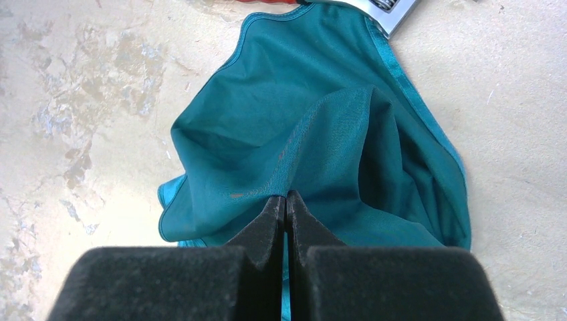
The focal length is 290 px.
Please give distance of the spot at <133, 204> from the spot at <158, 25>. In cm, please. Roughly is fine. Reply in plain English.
Straight-line distance, the spot at <133, 204> to the spot at <158, 25>: 20 cm.
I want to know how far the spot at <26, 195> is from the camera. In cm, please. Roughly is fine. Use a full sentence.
From the viewpoint of this photo, the spot at <26, 195> is 40 cm away.
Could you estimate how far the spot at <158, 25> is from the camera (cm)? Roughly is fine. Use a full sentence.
The spot at <158, 25> is at a depth of 29 cm.
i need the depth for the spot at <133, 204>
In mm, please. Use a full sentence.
The distance from the camera to the spot at <133, 204> is 328 mm.
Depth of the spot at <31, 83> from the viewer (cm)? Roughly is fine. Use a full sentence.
From the lens, the spot at <31, 83> is about 38 cm away.
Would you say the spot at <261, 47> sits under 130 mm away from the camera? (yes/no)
No
